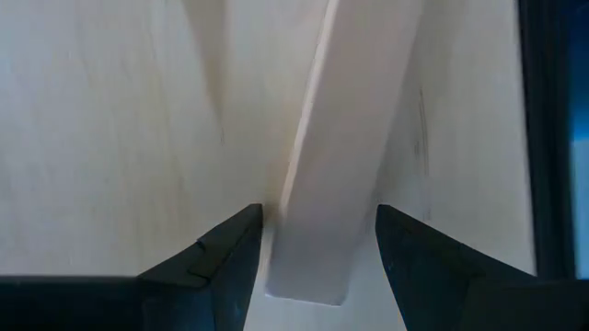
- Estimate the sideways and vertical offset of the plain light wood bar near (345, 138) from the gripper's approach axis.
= Right 0.7 centimetres; up 2.9 centimetres
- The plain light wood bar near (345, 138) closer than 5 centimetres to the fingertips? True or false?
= True
